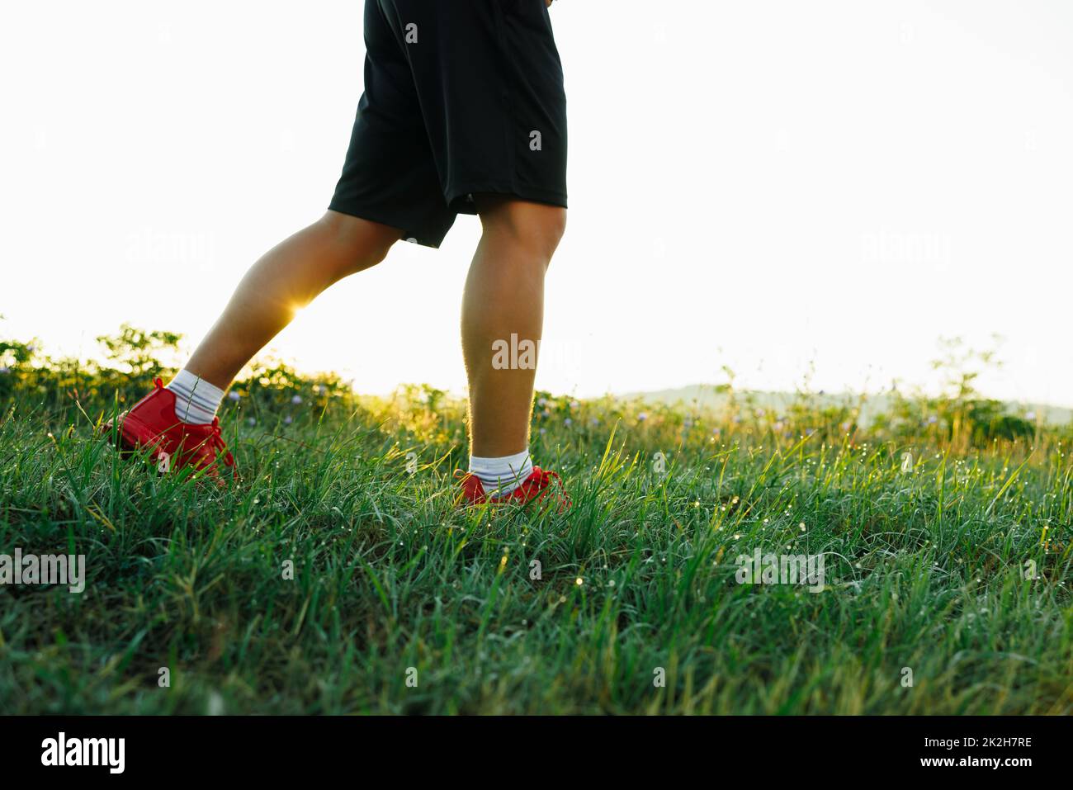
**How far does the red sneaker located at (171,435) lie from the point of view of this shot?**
178.4 cm

